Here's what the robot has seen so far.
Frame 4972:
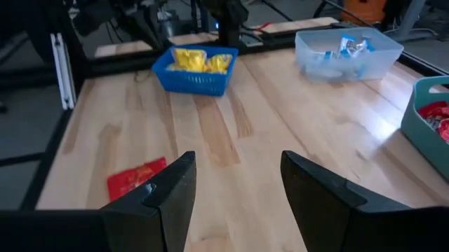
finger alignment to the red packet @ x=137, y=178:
Left 0.127m / down 0.122m.
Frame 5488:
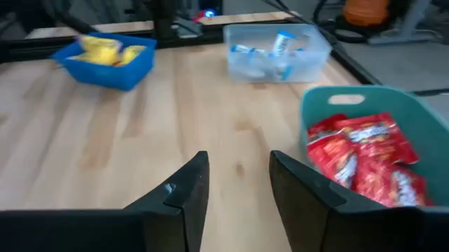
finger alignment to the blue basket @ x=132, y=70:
Left 0.171m / up 0.004m.
